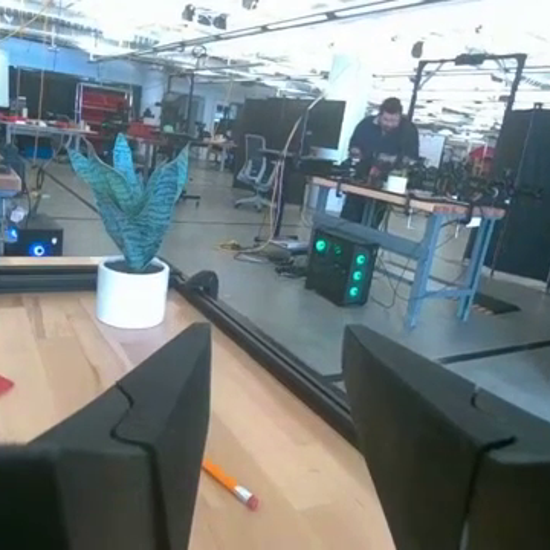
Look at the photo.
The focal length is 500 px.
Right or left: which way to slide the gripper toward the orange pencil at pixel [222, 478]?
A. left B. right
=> A
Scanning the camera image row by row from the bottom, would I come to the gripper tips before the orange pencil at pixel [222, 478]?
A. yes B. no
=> B
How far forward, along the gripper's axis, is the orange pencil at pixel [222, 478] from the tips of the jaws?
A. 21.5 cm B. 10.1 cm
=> A
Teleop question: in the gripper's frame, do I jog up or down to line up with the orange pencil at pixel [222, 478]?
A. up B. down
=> B
